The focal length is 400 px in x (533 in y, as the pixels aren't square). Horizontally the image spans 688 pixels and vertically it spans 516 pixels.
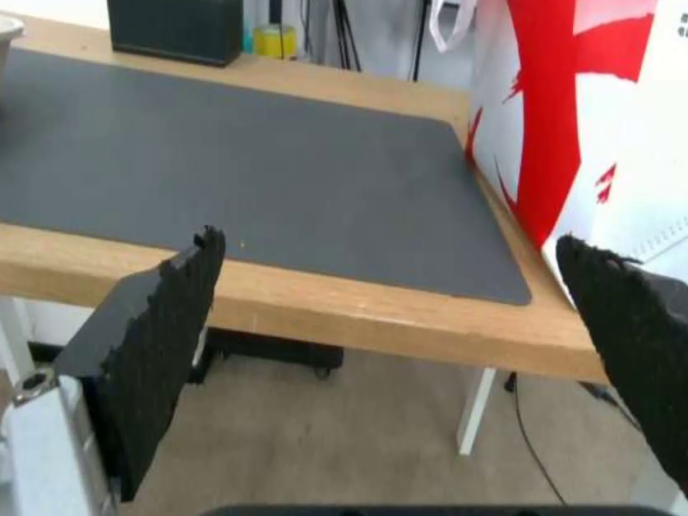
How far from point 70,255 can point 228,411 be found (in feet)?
3.657

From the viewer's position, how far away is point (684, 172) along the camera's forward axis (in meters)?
0.256

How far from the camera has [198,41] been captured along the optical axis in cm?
70.8

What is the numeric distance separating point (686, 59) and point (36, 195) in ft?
1.649

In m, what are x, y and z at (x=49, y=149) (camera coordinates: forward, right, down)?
(0.415, -0.306, -0.085)

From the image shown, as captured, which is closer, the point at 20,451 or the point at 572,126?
the point at 20,451

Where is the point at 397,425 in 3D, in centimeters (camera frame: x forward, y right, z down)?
(137.0, 18.4, 43.2)

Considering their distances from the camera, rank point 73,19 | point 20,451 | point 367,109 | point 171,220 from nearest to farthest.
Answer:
point 20,451
point 171,220
point 367,109
point 73,19

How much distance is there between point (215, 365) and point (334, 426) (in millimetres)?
469

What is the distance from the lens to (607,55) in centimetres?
24.8

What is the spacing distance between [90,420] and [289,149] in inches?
16.58

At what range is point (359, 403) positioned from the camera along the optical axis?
1.419 metres

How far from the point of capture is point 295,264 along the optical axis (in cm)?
31.2

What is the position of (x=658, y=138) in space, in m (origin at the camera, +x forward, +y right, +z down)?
(0.250, 0.208, -0.059)

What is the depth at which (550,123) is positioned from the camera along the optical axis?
0.291 meters

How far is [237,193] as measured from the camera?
38.8 centimetres

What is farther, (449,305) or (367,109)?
(367,109)

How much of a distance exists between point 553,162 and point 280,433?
46.03 inches

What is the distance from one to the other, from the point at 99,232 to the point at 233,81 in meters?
0.407

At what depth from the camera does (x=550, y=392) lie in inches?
60.99

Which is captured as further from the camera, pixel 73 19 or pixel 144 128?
pixel 73 19

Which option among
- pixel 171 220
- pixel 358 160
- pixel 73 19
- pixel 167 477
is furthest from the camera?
pixel 167 477

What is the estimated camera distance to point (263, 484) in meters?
1.168
